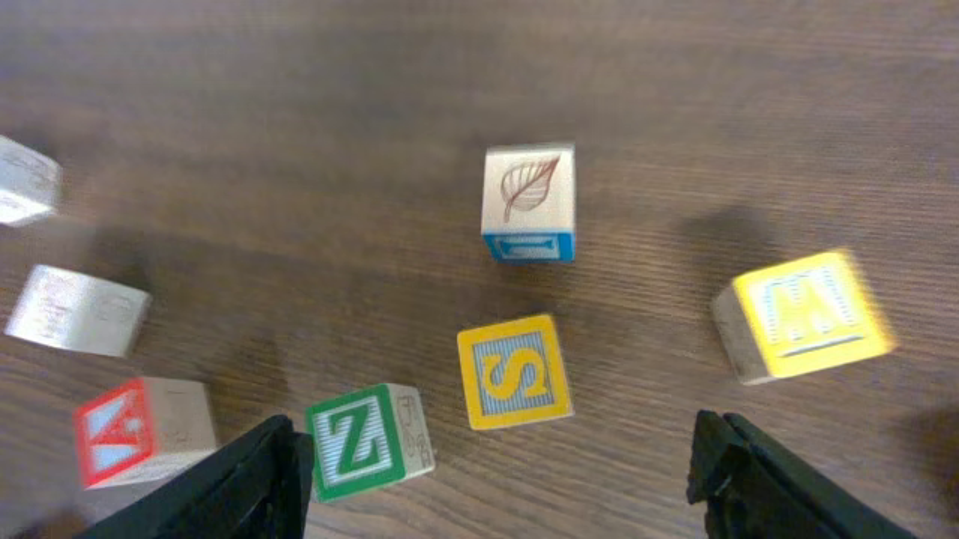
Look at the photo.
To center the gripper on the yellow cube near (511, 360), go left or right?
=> Looks like right.
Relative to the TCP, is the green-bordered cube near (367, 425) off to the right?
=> nope
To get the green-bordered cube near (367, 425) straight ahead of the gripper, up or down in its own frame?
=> Go down.
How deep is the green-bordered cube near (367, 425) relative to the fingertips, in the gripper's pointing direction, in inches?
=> 1.8 in in the pointing direction.
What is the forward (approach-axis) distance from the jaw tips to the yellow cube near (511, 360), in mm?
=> Roughly 51 mm.
